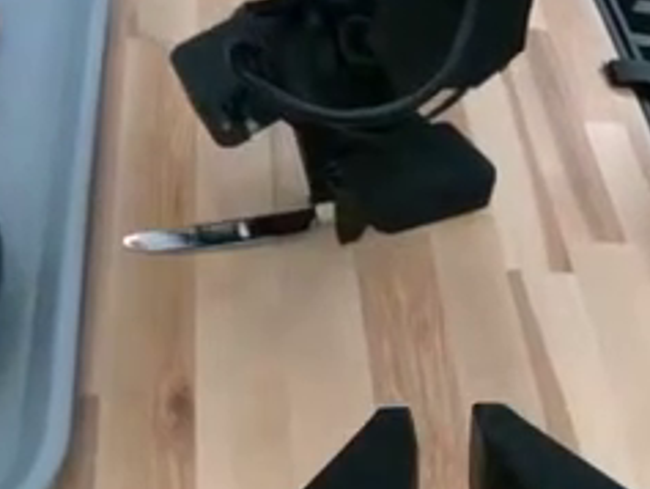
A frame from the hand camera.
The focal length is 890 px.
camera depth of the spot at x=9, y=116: 20.2 in.
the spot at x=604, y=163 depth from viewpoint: 23.6 in.
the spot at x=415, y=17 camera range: 14.0 in.
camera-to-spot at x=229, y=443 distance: 16.2 in.
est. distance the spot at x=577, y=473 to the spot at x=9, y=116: 19.1 in.
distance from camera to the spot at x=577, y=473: 3.2 in.
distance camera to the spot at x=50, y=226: 18.3 in.
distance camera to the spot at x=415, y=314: 19.0 in.
